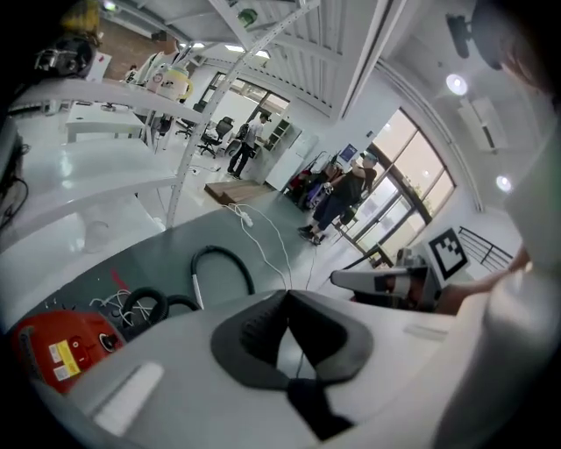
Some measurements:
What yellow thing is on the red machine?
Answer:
Sticker
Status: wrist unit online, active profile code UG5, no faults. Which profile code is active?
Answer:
Profile code UG5
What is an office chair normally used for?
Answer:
It is used for sitting on, usually at a desk.
Guess how far the spot at column 209, row 203 is from the lens. [cm]
Answer:
about 172 cm
How far does the spot at column 379, row 203 lie from the point of view of this shot? [cm]
Answer:
about 365 cm
What depth does the camera see the spot at column 278, row 160 at? [cm]
Answer:
about 318 cm
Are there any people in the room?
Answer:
Yes, there are people standing in the background.
What distance is the hose at column 239, row 257 from the camera at? [cm]
Answer:
about 100 cm
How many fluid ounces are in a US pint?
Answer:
There are 16 US fluid ounces in a US pint.
